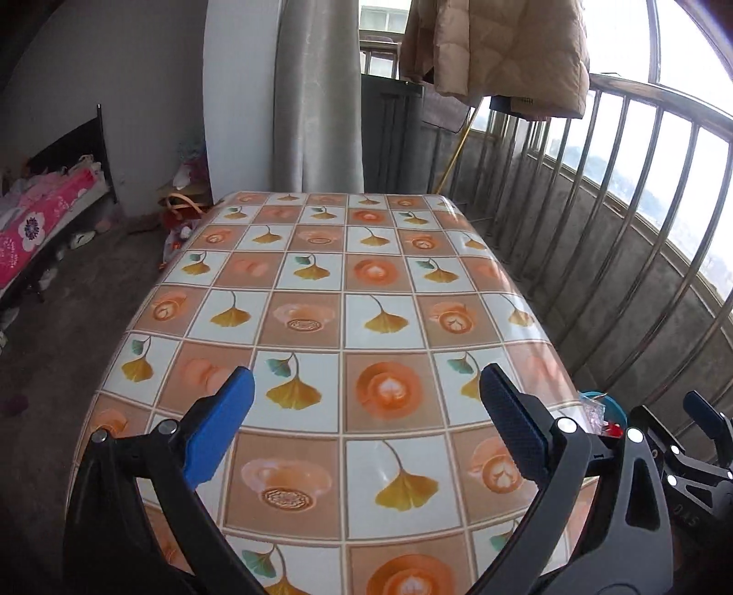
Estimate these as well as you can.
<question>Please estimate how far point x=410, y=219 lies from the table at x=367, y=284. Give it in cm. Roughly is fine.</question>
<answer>25</answer>
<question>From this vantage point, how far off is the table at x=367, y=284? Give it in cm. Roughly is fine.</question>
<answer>40</answer>
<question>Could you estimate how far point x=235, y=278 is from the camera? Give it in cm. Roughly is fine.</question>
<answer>39</answer>
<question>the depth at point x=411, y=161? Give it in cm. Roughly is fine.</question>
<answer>101</answer>
